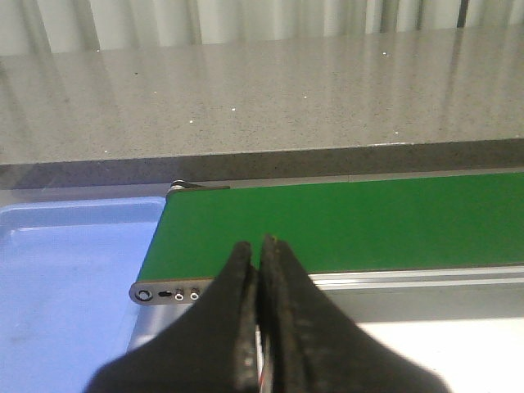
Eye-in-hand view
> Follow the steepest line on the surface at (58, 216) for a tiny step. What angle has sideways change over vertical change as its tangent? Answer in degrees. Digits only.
9
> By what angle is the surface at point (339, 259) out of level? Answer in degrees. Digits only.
1
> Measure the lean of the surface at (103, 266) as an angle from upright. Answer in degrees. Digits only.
88
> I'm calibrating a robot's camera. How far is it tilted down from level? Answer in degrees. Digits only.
34
